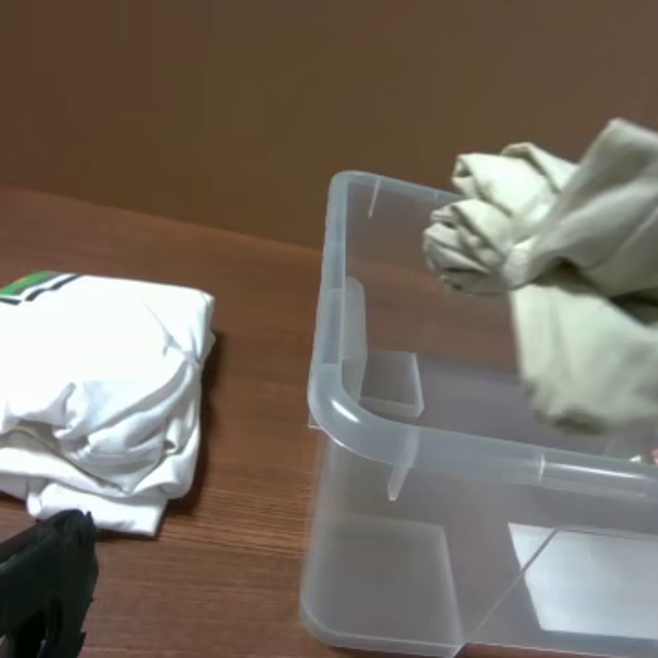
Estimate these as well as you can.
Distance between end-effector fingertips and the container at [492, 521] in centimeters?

From the fingertips, the distance to the container comes to 15.1 centimetres.

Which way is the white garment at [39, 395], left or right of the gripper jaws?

Relative to the gripper, the white garment at [39, 395] is on the left.

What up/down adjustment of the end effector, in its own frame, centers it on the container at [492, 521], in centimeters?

For the arm to point straight at the container at [492, 521], its up/down shift in the tool frame is 9.9 centimetres down.

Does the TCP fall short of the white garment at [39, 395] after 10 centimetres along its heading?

yep

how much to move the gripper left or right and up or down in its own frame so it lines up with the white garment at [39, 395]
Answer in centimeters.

The sideways and vertical offset from the gripper's axis to the white garment at [39, 395] is 16.4 centimetres left and 7.8 centimetres down.

